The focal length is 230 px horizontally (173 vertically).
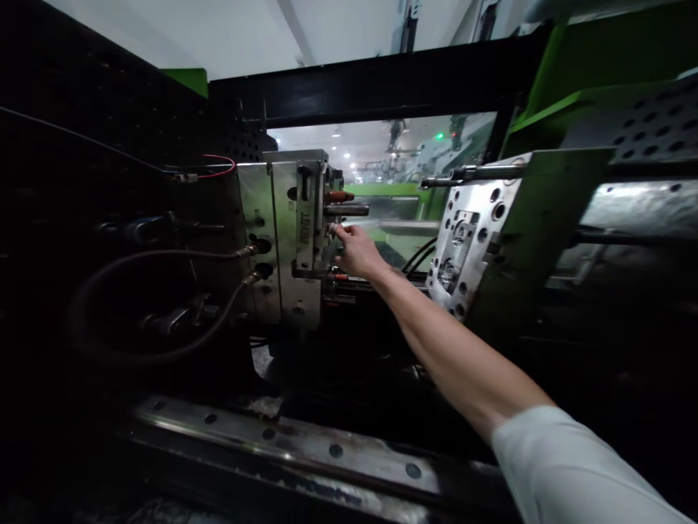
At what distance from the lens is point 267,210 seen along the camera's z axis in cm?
30.8

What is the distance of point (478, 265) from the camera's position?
0.34 meters

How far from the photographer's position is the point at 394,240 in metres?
1.64

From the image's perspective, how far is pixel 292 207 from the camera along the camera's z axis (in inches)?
11.92

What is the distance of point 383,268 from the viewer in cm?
34.1

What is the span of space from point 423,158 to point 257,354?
3527mm

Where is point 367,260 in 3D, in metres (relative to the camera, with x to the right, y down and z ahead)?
(0.025, -0.003, 0.344)

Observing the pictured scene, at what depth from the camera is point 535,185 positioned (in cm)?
27.6

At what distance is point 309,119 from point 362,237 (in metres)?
0.90

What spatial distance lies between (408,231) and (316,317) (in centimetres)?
102.7

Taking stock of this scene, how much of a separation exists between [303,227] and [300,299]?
0.16 m

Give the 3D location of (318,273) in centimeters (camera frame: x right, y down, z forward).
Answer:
(-5.2, 2.5, 37.6)

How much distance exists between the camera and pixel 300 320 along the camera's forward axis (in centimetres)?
40.2

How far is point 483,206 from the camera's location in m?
0.35

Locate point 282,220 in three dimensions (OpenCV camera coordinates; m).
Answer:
(-0.095, -0.078, 0.313)

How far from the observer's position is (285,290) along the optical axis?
370 millimetres
